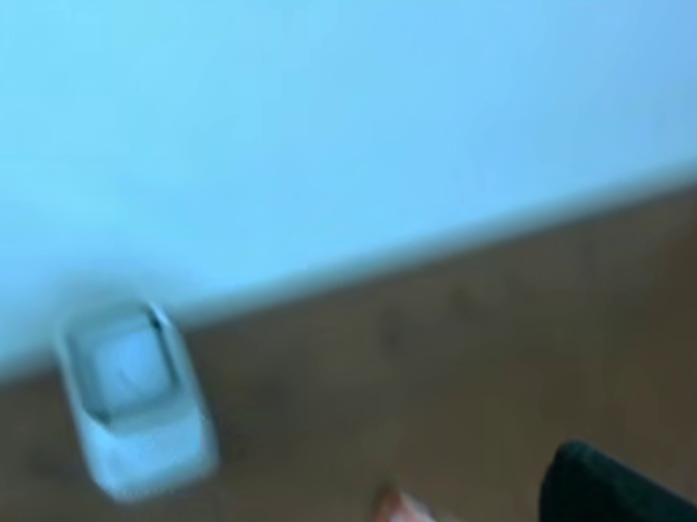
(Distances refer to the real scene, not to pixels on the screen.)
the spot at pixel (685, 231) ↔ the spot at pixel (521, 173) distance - 26 cm.
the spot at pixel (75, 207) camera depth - 47 cm.
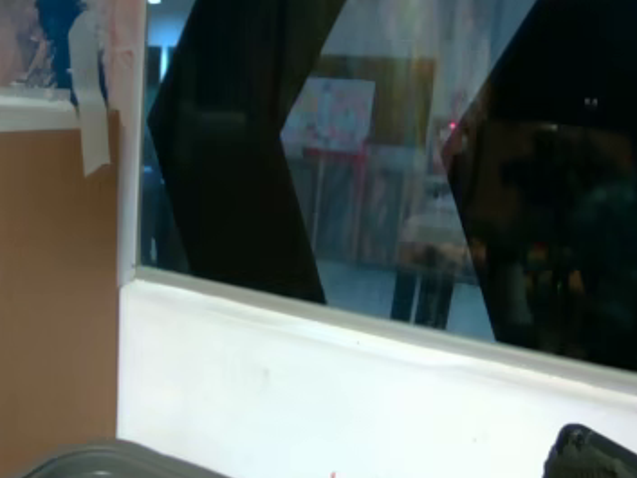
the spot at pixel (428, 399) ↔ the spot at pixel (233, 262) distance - 31 cm.
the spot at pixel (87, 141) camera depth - 72 cm.
